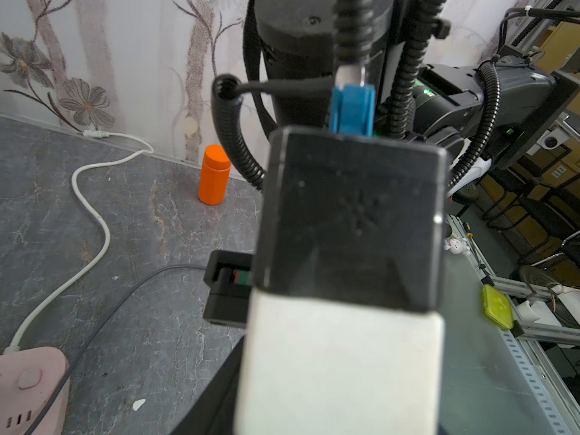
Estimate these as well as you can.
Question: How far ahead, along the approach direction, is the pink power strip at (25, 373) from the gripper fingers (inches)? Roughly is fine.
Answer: around 4in

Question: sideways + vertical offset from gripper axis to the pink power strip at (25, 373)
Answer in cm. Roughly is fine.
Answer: left: 28cm and down: 17cm

